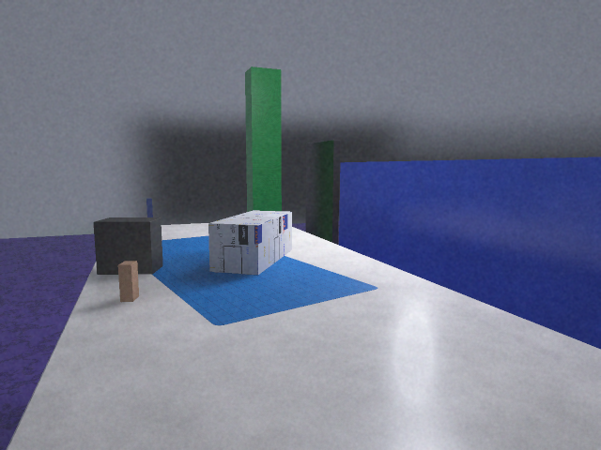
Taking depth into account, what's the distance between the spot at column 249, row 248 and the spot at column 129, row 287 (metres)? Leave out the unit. 0.216
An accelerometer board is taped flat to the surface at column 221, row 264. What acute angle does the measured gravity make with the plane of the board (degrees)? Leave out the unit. 0
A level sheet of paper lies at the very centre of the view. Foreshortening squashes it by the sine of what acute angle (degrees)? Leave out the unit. 8
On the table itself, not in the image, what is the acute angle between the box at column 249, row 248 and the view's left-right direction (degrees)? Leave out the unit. 76
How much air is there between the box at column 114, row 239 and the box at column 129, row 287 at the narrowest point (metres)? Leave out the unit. 0.126
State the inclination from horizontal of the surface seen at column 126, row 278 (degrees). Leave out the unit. 90
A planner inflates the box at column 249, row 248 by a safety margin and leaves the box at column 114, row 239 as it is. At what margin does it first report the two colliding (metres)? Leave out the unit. 0.100
